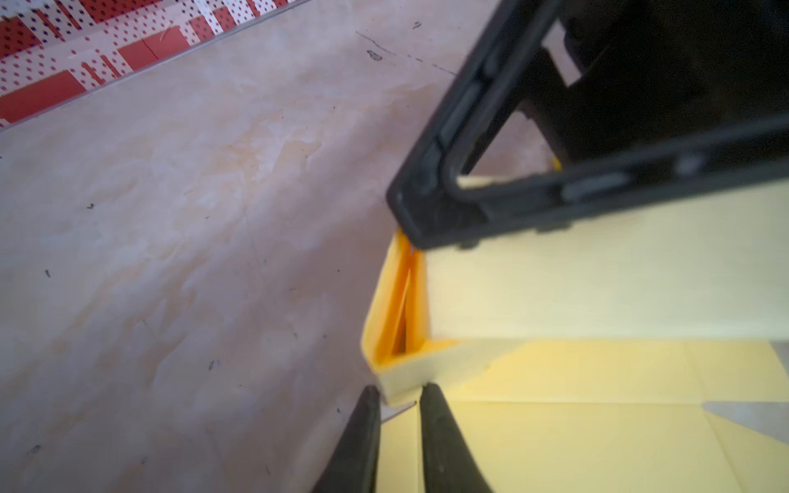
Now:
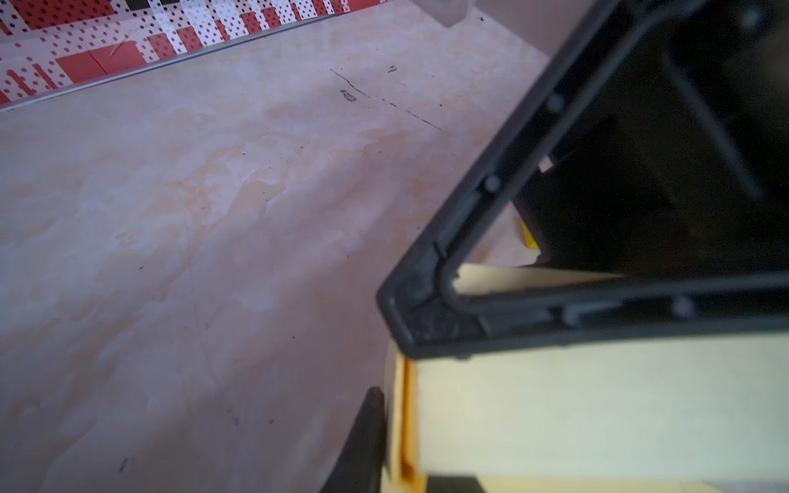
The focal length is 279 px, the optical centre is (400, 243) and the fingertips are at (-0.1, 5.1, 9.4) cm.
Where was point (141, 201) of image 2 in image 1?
[200, 163]
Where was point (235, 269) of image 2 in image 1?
[283, 216]
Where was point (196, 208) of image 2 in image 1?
[246, 166]
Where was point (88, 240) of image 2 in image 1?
[163, 196]
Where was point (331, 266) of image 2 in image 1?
[367, 210]
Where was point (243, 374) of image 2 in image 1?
[298, 299]
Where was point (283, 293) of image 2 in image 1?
[326, 234]
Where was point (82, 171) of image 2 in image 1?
[151, 142]
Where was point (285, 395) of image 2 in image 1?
[335, 316]
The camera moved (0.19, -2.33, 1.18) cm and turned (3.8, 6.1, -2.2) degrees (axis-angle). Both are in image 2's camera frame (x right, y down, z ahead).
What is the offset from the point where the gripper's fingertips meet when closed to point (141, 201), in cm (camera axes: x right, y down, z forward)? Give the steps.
Same point in image 1: (200, 163)
Lens distortion: small, but non-square pixels can throw off triangulation
Depth by eye ≈ 18.8 cm
Right of the camera ≈ -17.6 cm
Down from the camera ≈ -2.7 cm
From the fingertips = (right, down, depth) - fingertips = (-17.6, -2.7, 18.8) - (-0.1, 5.1, 9.4) = (-17.5, -7.8, 9.4) cm
Is that point where the fingertips would close? no
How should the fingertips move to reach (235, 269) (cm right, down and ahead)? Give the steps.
Same point in image 1: (283, 216)
Lens distortion: small, but non-square pixels can throw off triangulation
Depth by eye ≈ 16.9 cm
Right of the camera = (x - centre x) * depth / focal length = (235 - 400) * 16.9 / 279 = -10.0 cm
Down from the camera = (y - centre y) * depth / focal length = (269 - 243) * 16.9 / 279 = 1.6 cm
From the fingertips = (right, down, depth) - fingertips = (-10.0, 1.6, 16.9) - (-0.1, 5.1, 9.4) = (-9.9, -3.5, 7.5) cm
Is that point where the fingertips would close? no
